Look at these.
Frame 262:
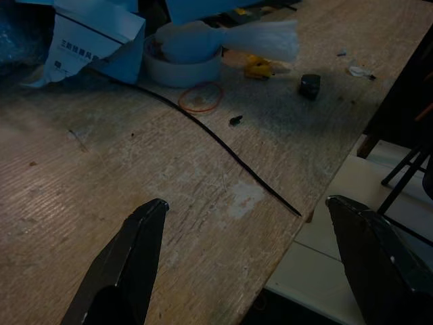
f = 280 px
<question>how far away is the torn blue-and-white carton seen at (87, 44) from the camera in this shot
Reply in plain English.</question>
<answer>About 0.228 meters from the camera.</answer>
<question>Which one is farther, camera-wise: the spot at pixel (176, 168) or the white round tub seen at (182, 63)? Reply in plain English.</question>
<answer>the white round tub seen at (182, 63)</answer>
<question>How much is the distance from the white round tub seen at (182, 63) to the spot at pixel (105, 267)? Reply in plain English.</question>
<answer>About 0.221 meters.</answer>
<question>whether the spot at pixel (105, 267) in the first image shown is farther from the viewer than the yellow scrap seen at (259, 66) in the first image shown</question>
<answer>No</answer>
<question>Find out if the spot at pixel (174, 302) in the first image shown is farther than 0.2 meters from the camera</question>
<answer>No</answer>
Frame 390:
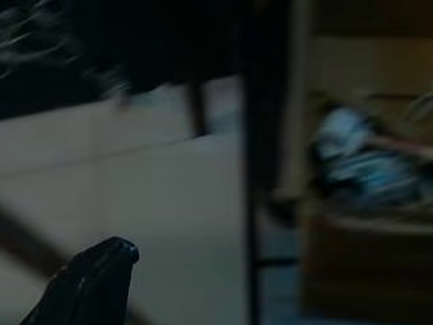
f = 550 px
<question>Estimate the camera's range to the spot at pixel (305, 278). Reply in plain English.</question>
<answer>Somewhere near 0.468 meters.</answer>
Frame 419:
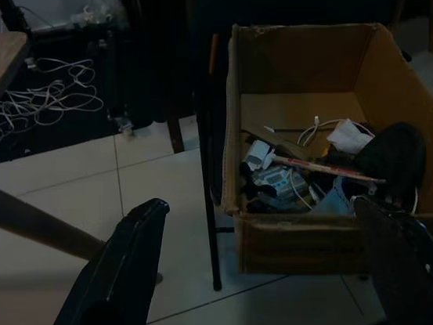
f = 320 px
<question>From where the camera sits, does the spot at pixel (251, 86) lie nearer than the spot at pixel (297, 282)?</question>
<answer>Yes</answer>
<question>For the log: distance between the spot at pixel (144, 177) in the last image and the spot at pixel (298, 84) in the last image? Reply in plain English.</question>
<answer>About 0.636 meters.</answer>
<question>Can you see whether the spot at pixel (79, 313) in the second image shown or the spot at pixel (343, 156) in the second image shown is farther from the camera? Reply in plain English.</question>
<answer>The spot at pixel (343, 156) in the second image shown is farther.</answer>
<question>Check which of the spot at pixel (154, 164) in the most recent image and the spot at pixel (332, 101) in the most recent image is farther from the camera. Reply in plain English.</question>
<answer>It would be the spot at pixel (154, 164) in the most recent image.</answer>
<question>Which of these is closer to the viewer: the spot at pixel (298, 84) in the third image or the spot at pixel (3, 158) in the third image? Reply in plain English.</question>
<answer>the spot at pixel (298, 84) in the third image</answer>
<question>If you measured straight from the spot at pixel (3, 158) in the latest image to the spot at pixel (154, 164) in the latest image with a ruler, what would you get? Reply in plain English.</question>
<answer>Best guess: 0.566 meters.</answer>
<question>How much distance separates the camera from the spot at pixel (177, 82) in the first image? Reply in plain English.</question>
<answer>0.261 meters, roughly.</answer>
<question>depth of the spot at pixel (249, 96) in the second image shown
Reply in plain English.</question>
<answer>Close to 0.752 meters.</answer>
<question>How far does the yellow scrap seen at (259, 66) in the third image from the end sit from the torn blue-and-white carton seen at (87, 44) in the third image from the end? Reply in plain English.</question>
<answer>roughly 0.163 meters</answer>
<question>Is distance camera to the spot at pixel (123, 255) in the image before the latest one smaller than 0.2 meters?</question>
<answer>Yes</answer>
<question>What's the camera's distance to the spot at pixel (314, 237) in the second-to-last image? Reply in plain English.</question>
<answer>Estimated at 0.411 meters.</answer>
